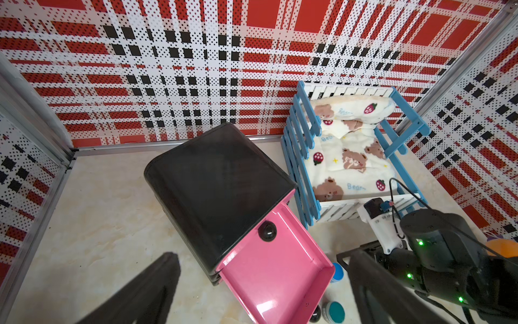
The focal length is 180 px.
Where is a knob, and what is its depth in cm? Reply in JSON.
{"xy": [267, 230], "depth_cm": 28.8}
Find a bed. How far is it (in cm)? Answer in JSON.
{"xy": [301, 132], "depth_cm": 47.5}
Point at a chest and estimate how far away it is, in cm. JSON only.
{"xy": [218, 179], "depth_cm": 29.7}
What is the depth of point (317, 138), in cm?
52.4
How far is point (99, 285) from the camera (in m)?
0.341
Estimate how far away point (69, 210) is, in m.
0.408
